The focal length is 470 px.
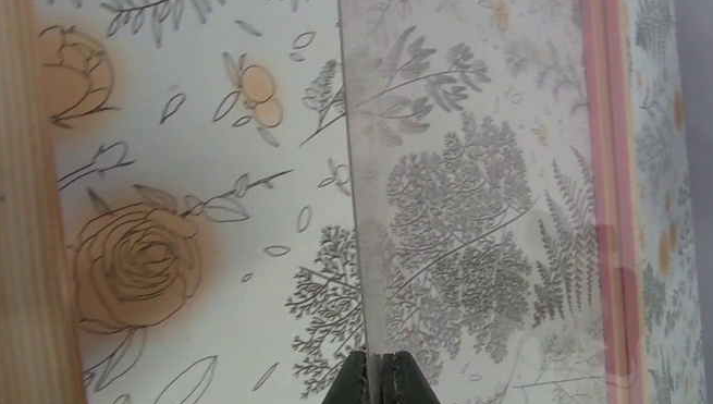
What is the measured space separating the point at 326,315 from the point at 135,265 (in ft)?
0.183

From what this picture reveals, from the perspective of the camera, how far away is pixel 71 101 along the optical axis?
3.64 inches

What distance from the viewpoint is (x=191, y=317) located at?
0.353 ft

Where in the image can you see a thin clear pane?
(474, 163)

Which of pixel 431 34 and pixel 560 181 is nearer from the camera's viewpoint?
pixel 431 34

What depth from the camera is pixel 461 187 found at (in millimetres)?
188

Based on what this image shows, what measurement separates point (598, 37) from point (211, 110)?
274 millimetres

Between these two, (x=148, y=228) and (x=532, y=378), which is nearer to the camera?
(x=148, y=228)

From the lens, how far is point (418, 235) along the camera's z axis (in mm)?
167

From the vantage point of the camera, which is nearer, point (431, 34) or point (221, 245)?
point (221, 245)

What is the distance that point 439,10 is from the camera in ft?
0.595

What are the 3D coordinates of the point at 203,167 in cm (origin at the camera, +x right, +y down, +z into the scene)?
(-3.6, -0.8, 11.1)

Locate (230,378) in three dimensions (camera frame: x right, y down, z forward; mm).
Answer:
(-30, 43, 114)

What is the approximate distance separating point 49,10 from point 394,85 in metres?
0.101

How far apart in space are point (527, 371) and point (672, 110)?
0.389 m

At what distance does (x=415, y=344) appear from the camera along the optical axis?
0.538 ft

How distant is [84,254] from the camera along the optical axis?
0.093 m

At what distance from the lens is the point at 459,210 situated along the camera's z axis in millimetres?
187
